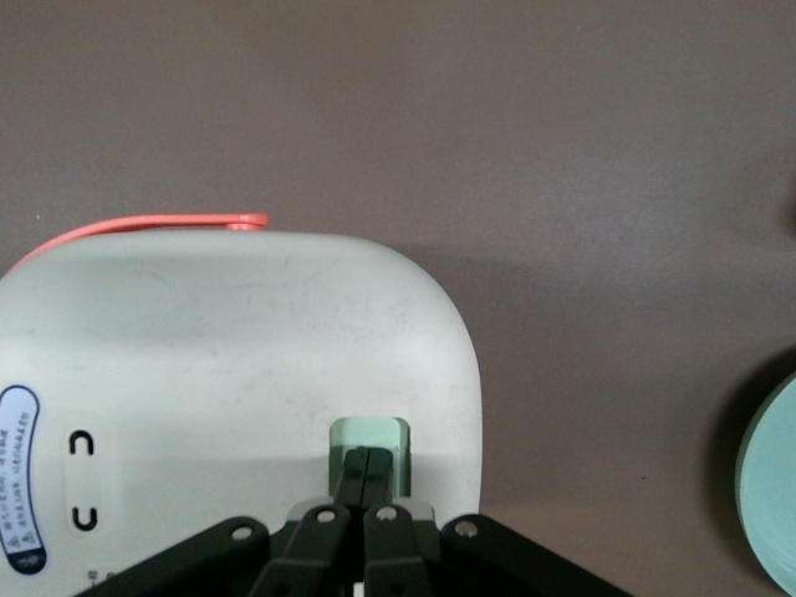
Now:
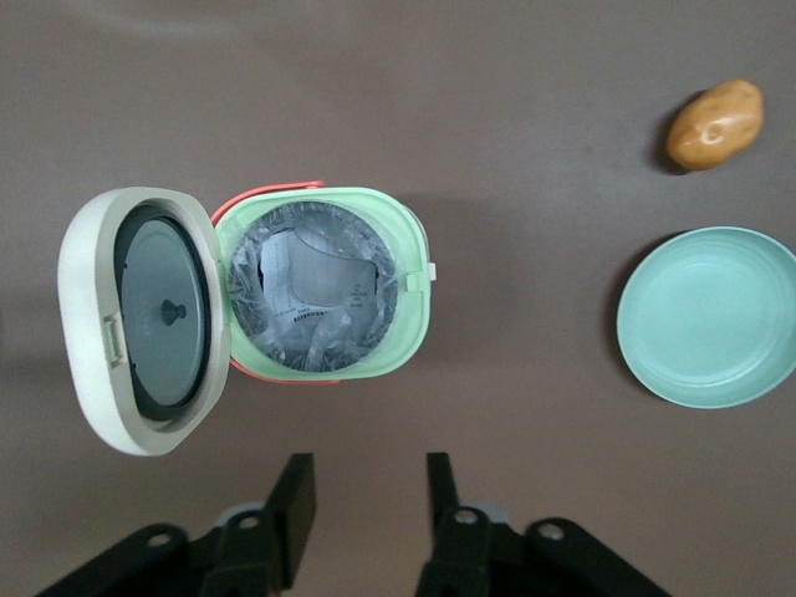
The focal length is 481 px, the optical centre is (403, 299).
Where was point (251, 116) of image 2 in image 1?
[158, 94]
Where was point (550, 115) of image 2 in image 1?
[646, 140]
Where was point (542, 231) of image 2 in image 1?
[621, 322]
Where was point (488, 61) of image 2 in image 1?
[555, 46]
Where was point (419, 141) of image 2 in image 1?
[436, 161]
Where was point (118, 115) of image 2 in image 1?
out of view
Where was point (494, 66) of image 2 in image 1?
[564, 55]
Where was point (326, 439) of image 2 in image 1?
out of view
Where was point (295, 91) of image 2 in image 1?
[235, 61]
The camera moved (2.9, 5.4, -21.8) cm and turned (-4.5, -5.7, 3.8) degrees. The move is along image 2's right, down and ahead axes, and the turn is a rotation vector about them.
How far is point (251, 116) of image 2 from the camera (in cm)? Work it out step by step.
In image 1: (158, 94)
Lens distortion: small
Without the rotation = (158, 94) rotated by (4.5, 5.7, -3.8) degrees = (194, 74)
Disparity in x = 194 - 251 = -57 px
Pixels from centre = 194 - 403 = -209 px
Depth = (focal length × move right - pixels from centre × move ahead) / disparity = (481 × 2.9 - (-209) × (-21.8)) / (-57) = (1394.9 - 4556.2) / (-57) = -3161.3 / (-57) = 55.5 cm
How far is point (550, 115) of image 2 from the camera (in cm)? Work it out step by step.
In image 1: (646, 140)
Lens distortion: small
Without the rotation = (646, 140) rotated by (4.5, 5.7, -3.8) degrees = (705, 67)
Disparity in x = 705 - 550 = 155 px
Pixels from centre = 705 - 403 = 302 px
Depth = (focal length × move right - pixels from centre × move ahead) / disparity = (481 × 2.9 - 302 × (-21.8)) / 155 = (1394.9 - (-6583.6)) / 155 = 7978.5 / 155 = 51.5 cm
